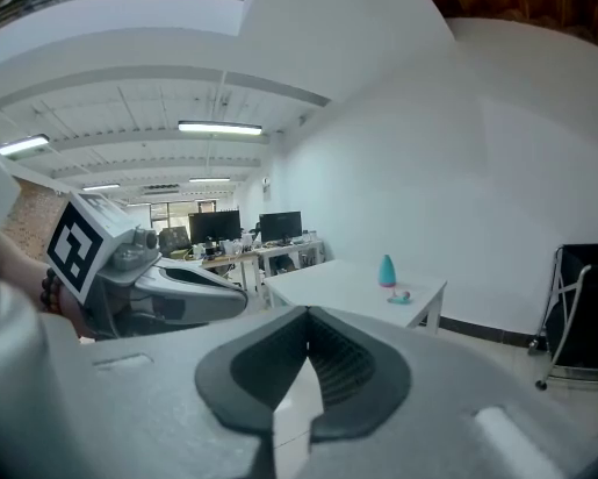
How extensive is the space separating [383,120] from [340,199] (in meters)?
1.037

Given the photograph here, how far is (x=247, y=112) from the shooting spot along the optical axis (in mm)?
2322

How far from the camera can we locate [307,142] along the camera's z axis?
8.248 feet

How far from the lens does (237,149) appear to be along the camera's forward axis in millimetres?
3675

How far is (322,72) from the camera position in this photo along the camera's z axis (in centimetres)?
126.7

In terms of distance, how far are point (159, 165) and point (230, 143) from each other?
1.916 m

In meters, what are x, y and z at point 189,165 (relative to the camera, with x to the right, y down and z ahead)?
(-2.735, -1.759, 3.762)

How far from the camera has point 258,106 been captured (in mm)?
2205

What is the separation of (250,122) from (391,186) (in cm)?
261.8

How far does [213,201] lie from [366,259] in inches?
184.40

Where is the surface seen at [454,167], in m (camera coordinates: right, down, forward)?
(1.176, -0.513, 0.980)

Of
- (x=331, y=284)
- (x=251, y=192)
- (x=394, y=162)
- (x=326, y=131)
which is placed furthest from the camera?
(x=251, y=192)

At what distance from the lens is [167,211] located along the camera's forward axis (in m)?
4.495

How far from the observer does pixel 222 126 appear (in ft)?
6.308

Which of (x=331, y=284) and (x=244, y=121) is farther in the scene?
(x=244, y=121)

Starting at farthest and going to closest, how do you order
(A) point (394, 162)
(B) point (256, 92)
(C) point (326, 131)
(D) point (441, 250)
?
(C) point (326, 131) > (B) point (256, 92) > (A) point (394, 162) > (D) point (441, 250)

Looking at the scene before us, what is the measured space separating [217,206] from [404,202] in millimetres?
5005

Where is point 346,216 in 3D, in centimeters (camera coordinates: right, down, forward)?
(58.1, -27.1, 208.3)

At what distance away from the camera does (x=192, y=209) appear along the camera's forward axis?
4809 millimetres

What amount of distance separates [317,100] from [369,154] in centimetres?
120.8

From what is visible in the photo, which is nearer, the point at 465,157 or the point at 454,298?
the point at 465,157

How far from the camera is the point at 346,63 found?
44.26 inches

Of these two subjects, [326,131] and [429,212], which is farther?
[326,131]
